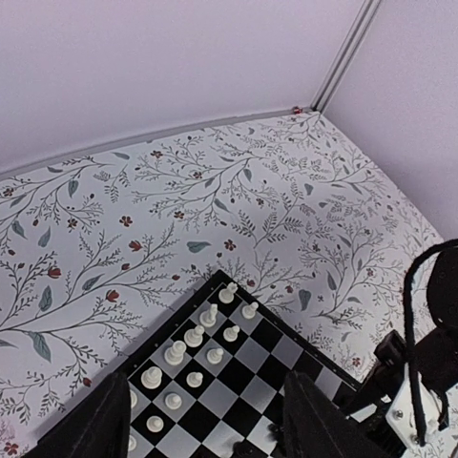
### What's the planar correction from the current tool axis to the board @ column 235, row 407? In mm, please.
28 mm right; 206 mm down.

### Moving forward 70 mm along where it's aimed, does the hand stay short of the board? Yes or no?
Yes.

